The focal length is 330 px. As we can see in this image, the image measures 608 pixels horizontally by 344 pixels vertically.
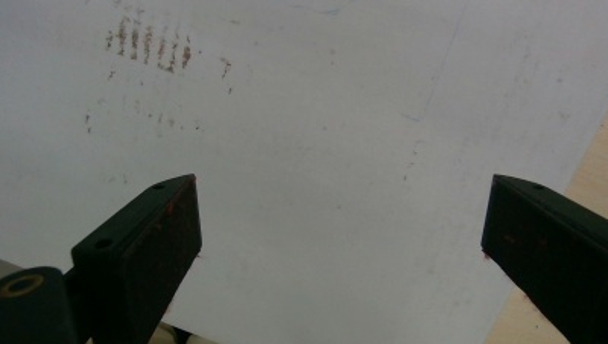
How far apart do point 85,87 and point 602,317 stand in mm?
371

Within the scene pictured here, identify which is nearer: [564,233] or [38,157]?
[564,233]

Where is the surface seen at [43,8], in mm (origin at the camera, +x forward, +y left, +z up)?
(296, 232, 146)

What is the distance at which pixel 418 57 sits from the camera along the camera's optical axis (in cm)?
26.7

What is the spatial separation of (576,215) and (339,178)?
22.9 centimetres

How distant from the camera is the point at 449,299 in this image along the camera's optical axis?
1.000 ft

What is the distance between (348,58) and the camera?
0.900ft

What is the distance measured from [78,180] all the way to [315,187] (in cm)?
23.4

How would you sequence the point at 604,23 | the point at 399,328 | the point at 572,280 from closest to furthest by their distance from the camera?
the point at 572,280
the point at 604,23
the point at 399,328

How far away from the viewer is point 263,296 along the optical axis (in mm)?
327

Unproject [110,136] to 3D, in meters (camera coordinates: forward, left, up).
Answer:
(0.314, 0.183, 0.034)

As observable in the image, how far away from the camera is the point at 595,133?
0.862 ft

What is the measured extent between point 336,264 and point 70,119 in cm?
28.7

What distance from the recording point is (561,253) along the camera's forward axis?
6.8cm

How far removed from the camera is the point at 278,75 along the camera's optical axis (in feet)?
0.931

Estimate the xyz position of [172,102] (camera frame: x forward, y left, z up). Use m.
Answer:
(0.300, 0.119, 0.063)

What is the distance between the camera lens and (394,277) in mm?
307

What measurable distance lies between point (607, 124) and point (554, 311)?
284mm

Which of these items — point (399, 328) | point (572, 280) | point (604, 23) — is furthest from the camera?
point (399, 328)

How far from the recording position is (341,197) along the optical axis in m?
0.298

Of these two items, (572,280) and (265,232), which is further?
(265,232)

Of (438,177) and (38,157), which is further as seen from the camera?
(38,157)

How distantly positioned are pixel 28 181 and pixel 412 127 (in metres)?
0.376
